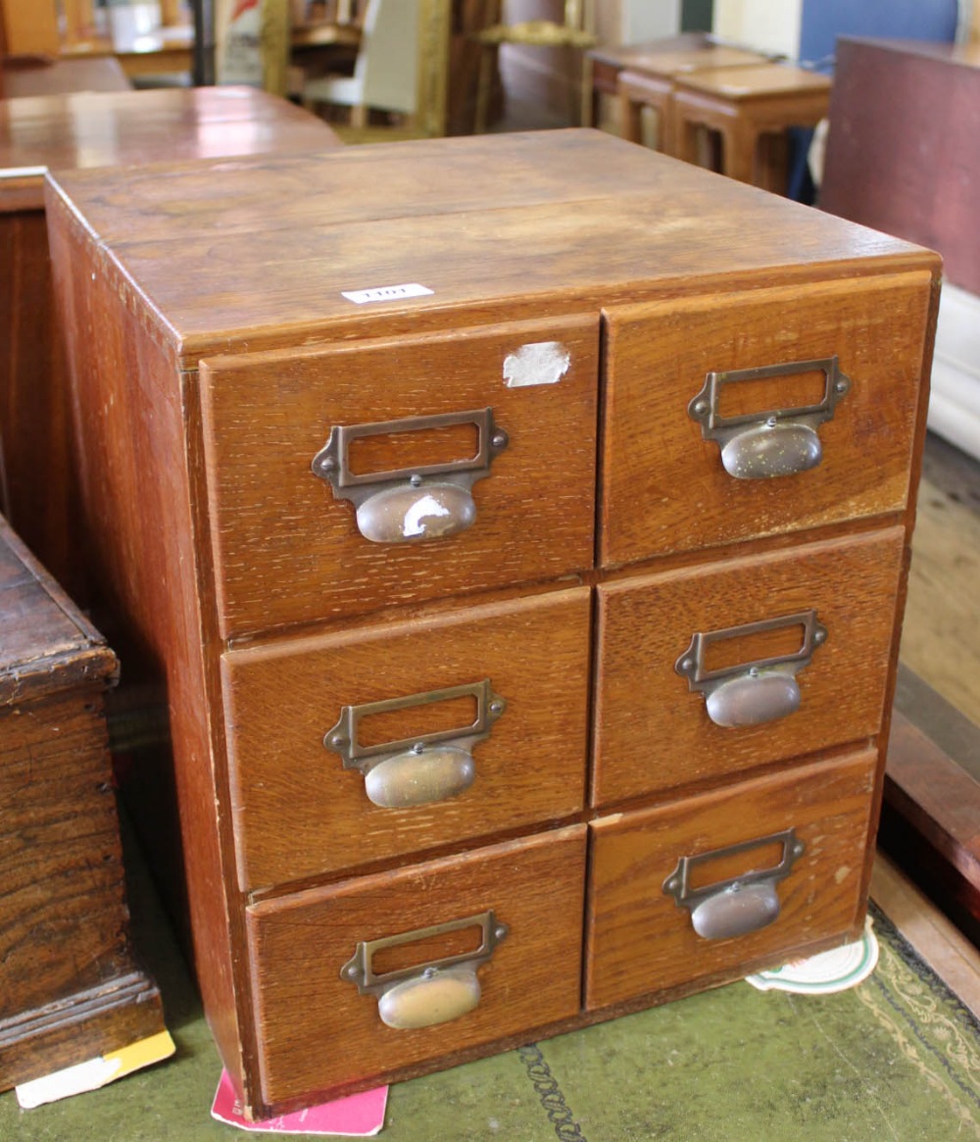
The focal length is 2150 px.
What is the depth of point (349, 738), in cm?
97.3
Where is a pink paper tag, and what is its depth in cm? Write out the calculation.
Location: (310, 1119)
Endpoints: (212, 1110), (383, 1117)
Apparent size = √((383 - 212)² + (1117 - 1110)²) = 171 px
Actual size ≈ 8.5 cm
Distance = focal length × actual size / apparent size = 2150 × 8.5 / 171 = 106.9 cm
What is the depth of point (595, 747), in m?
1.031
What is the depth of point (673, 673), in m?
1.029
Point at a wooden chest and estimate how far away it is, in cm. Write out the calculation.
Location: (495, 576)
Endpoints: (454, 145), (536, 1036)
Apparent size = √((536 - 454)² + (1036 - 145)²) = 895 px
Actual size ≈ 41.7 cm
Distance = focal length × actual size / apparent size = 2150 × 41.7 / 895 = 100.2 cm
